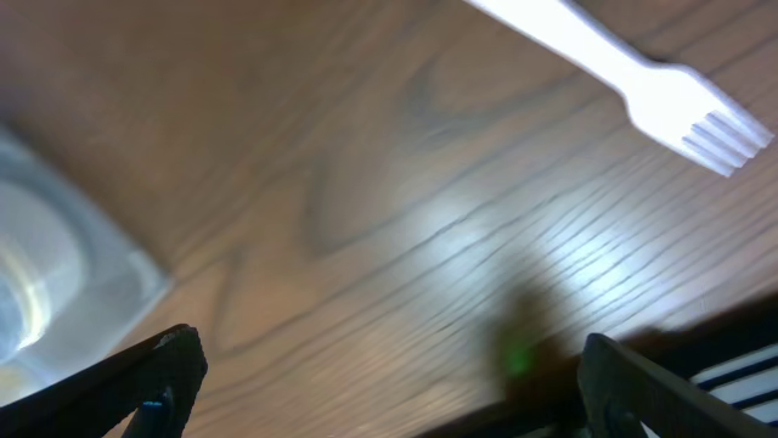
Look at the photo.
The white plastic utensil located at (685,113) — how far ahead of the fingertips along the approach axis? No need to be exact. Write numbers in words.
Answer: ten centimetres
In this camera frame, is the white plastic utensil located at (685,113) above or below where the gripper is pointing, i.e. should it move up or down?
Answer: up
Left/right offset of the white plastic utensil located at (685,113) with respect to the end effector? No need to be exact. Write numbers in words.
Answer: right thirteen centimetres
